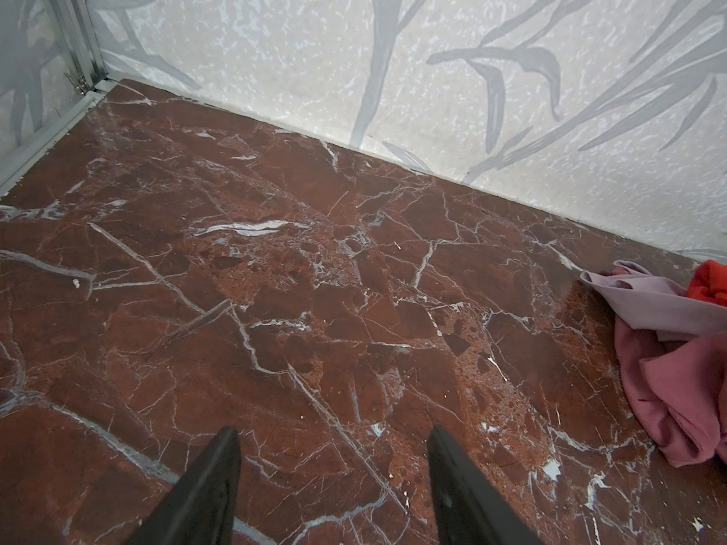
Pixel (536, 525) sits 26.9 cm from the camera.
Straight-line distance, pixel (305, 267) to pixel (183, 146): 21.4 cm.
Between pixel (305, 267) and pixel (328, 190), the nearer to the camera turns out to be pixel (305, 267).
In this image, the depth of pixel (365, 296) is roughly 33.2 cm.
